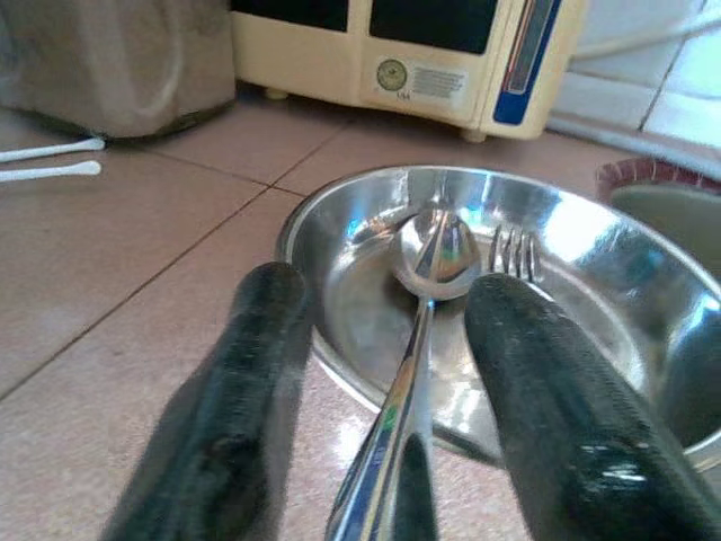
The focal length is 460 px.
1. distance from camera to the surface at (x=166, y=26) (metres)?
Approximately 0.248 metres.
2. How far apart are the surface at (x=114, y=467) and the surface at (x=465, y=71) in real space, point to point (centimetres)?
The distance is about 27.1 centimetres.
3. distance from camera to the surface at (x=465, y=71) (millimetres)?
It's roughly 281 millimetres from the lens.
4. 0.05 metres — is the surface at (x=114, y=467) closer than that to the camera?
no
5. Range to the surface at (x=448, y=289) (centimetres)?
It's about 18.8 centimetres away.
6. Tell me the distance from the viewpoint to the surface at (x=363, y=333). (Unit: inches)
7.0 inches or so.
